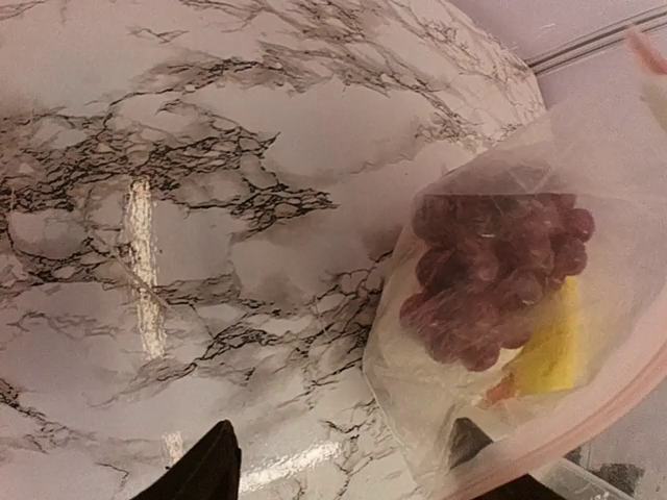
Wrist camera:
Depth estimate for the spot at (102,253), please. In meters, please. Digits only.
0.136
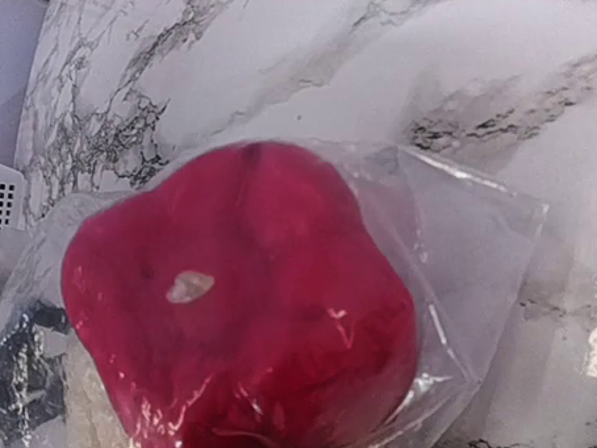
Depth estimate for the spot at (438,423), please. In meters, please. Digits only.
0.116
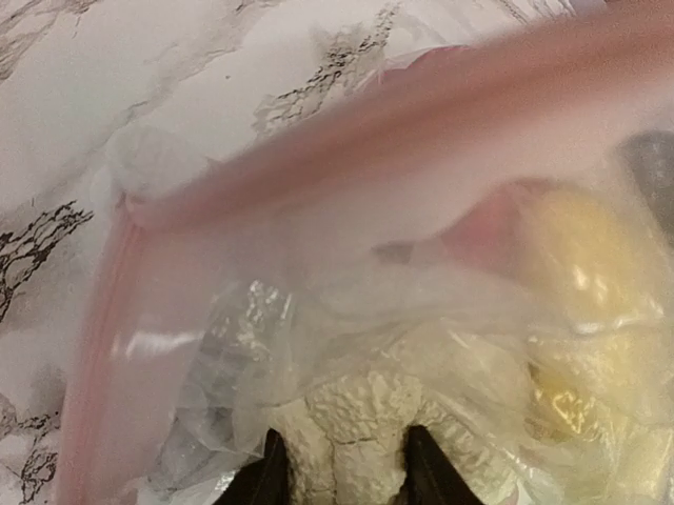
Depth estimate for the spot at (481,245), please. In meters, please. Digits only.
0.154
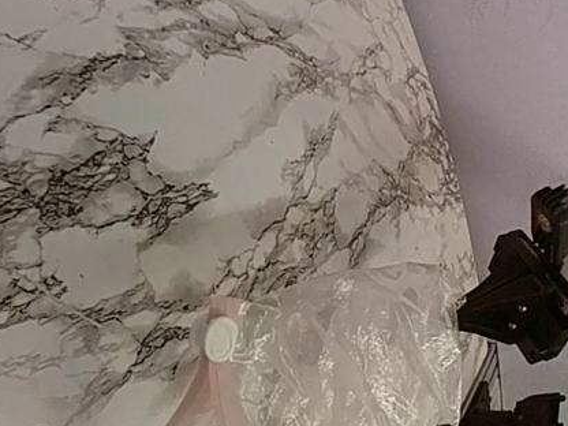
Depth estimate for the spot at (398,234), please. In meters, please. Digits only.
0.506
